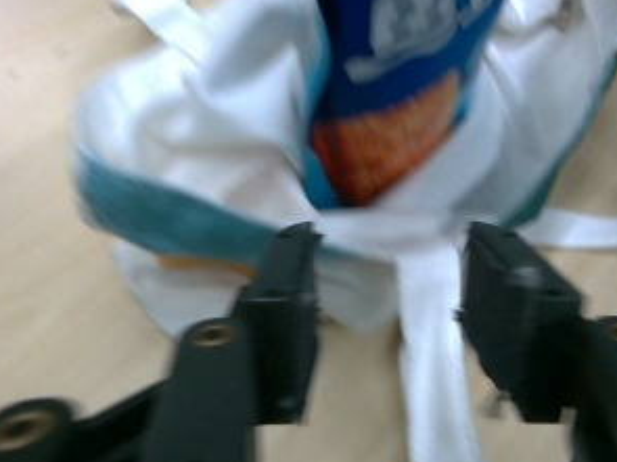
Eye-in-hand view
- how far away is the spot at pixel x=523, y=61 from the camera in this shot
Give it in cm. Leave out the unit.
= 26.5
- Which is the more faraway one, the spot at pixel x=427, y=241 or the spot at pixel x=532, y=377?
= spot at pixel x=427, y=241
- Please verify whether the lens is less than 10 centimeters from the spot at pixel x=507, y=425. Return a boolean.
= False
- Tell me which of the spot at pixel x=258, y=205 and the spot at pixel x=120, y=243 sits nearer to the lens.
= spot at pixel x=258, y=205
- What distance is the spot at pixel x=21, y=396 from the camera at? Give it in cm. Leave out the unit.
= 22.6
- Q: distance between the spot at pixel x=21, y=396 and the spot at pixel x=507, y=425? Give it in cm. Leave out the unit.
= 23.1
